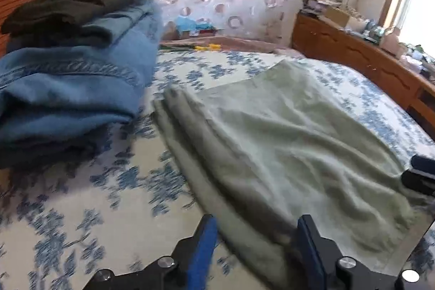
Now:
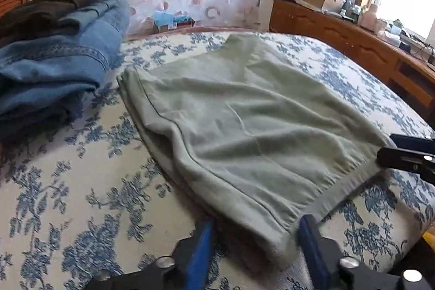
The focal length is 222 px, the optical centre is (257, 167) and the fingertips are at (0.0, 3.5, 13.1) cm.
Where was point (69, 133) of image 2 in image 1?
[95, 169]
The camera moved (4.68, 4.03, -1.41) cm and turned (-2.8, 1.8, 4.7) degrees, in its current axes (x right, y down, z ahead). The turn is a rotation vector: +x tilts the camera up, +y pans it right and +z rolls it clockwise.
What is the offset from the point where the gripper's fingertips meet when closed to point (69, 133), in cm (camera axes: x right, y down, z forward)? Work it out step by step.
Same point in image 1: (95, 169)
Lens distortion: too large to triangulate
Estimated depth ~ 16.0 cm
Right of the camera ~ -18.7 cm
Down from the camera ~ -3.5 cm
From the fingertips = (right, down, depth) - fingertips = (-18.7, -3.5, 16.0) - (0.0, 3.5, 13.1) = (-18.7, -7.0, 2.9) cm
Between the fingers? no
